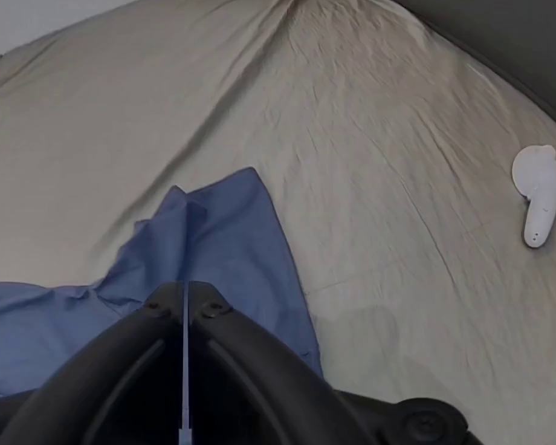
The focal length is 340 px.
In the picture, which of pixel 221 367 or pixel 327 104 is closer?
pixel 221 367

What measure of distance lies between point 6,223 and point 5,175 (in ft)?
0.451

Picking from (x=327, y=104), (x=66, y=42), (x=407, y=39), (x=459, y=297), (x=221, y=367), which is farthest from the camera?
(x=66, y=42)

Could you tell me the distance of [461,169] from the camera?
37.3 cm

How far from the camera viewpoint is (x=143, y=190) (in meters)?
0.414

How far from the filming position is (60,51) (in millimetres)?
803

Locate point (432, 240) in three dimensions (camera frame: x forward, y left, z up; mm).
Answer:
(331, -154, -23)

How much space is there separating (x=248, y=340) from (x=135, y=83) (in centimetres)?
64.3

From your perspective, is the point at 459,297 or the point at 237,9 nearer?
the point at 459,297

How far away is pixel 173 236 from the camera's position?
1.162 ft

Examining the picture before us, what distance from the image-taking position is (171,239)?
13.91 inches

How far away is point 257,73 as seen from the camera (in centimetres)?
54.3

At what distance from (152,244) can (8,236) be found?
0.248 metres

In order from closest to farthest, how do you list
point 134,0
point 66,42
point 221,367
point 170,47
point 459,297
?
point 221,367
point 459,297
point 170,47
point 66,42
point 134,0

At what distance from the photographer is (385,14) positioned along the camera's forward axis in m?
0.621

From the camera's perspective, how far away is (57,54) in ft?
2.603

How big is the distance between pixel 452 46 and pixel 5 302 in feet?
2.565

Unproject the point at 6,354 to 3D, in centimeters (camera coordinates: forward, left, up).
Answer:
(28.8, 28.3, -16.8)

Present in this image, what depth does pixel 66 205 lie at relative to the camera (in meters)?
0.414

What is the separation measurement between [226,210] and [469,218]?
263mm

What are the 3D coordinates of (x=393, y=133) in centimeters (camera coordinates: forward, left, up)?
(41.8, -14.9, 10.4)

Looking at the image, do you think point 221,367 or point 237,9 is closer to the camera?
point 221,367

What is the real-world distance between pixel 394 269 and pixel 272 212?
0.139 meters
